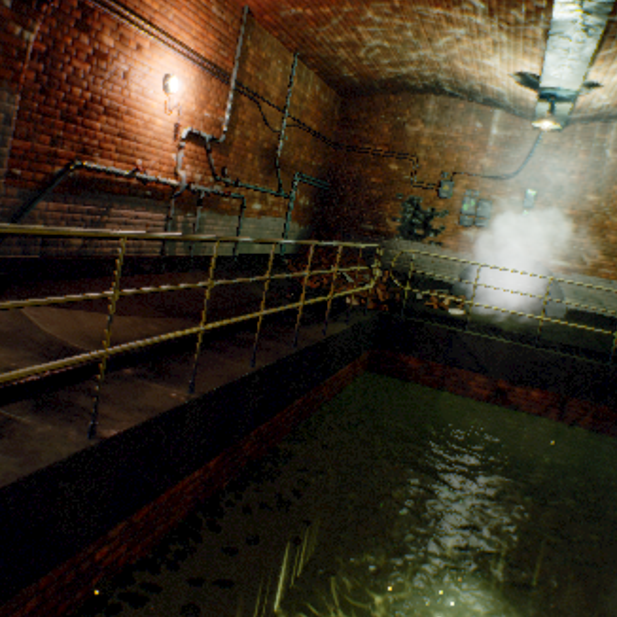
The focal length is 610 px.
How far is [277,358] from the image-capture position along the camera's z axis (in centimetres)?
675

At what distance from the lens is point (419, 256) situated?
1382 centimetres

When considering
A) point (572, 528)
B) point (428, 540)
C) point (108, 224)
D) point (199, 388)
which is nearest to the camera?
point (199, 388)

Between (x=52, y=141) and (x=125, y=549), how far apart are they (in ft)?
12.6

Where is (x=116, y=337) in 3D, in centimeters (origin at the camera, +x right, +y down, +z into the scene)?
(-184, 26, 582)

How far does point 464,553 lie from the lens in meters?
11.9

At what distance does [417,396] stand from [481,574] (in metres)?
3.38

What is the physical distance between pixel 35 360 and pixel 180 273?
156 inches

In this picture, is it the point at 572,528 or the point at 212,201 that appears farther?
the point at 572,528

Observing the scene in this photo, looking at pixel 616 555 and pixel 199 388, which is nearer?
pixel 199 388

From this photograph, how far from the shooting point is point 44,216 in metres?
6.04

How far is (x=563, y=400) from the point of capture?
36.3 ft

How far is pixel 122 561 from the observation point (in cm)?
461

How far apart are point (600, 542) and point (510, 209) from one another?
6633mm

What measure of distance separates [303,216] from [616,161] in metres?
6.62

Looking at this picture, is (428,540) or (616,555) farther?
(428,540)

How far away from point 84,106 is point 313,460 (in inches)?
242

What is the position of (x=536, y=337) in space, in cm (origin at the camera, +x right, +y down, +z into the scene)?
(414, 48, 1114)

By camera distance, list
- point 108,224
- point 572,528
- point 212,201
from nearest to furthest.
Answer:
point 108,224 < point 212,201 < point 572,528

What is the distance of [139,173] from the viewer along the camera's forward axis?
7.23 m

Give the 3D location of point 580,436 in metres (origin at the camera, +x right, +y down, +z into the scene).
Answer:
(4.81, 2.21, 11.02)

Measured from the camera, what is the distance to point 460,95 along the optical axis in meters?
12.8

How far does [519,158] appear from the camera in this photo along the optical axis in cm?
1294
